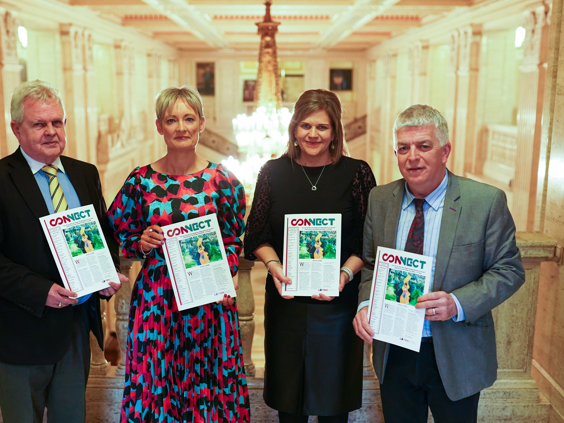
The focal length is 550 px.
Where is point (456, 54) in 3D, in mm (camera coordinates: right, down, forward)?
(3945, -3559, 12493)

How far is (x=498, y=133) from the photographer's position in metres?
11.7

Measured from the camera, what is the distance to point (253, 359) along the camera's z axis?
8178mm

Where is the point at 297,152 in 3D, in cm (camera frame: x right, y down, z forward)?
(7, -27, 253)

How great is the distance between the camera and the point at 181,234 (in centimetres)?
231

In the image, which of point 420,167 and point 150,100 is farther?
point 150,100

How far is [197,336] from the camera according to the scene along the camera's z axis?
2.49m

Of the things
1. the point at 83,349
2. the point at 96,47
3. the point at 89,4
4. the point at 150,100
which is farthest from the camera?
the point at 150,100

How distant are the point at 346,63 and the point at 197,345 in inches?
984

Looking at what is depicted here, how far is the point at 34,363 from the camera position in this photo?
2.24 m

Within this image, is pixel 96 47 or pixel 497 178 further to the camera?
pixel 96 47

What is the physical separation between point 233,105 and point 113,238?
24.3m

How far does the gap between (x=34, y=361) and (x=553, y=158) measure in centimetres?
303

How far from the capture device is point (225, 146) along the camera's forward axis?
23231 mm

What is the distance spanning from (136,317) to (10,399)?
61cm

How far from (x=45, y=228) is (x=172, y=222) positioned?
521 mm

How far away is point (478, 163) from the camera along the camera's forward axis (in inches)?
492

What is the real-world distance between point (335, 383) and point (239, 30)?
16441mm

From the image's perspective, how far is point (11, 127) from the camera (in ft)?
6.91

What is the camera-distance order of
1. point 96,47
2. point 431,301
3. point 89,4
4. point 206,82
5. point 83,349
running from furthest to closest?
point 206,82 → point 96,47 → point 89,4 → point 83,349 → point 431,301

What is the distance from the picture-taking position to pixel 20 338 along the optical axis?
2.23 metres

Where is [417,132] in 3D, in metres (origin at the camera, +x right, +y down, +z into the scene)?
(0.51, -0.30, 2.10)
